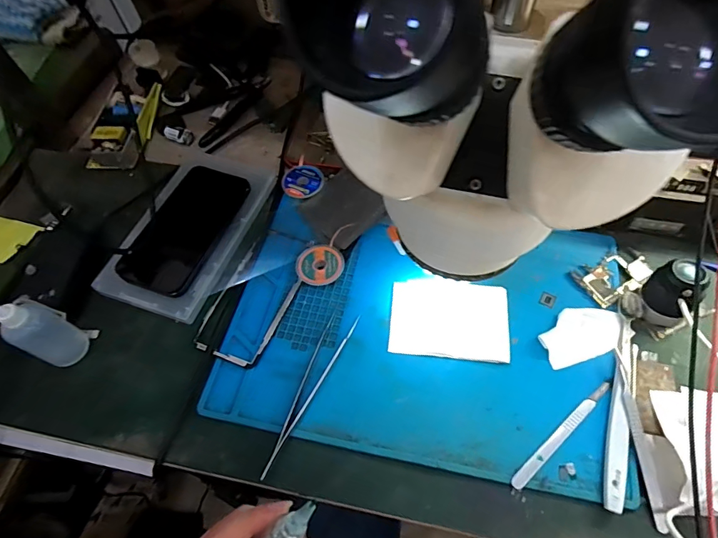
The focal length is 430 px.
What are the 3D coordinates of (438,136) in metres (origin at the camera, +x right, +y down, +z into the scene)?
(0.028, -0.047, 0.154)

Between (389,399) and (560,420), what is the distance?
138mm

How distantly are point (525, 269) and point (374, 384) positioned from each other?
186 millimetres

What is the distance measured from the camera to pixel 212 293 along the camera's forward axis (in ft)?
1.359

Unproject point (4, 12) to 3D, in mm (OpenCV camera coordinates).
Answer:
(-347, -251, 435)

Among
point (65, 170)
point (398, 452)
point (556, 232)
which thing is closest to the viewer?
point (398, 452)

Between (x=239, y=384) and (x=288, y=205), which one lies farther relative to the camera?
(x=288, y=205)

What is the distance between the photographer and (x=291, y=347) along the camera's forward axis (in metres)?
0.387

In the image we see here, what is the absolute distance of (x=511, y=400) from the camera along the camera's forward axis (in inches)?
13.80

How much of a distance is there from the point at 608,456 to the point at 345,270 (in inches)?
10.57

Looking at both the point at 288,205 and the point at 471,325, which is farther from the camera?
the point at 288,205

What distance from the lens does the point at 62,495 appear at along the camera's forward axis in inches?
30.72

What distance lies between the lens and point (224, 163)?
50.8 cm

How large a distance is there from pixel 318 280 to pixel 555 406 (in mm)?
234

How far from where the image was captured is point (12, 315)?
337mm

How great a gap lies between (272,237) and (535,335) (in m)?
0.275

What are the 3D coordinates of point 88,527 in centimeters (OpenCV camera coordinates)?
(-50.8, 48.6, 80.4)

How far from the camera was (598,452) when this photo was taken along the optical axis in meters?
0.324

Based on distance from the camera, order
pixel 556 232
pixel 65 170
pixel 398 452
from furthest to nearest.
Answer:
pixel 65 170 > pixel 556 232 > pixel 398 452

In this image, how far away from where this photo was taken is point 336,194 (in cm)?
46.5

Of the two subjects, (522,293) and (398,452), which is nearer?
(398,452)

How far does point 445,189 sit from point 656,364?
0.290 m

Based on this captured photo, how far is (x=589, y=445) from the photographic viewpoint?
327 mm
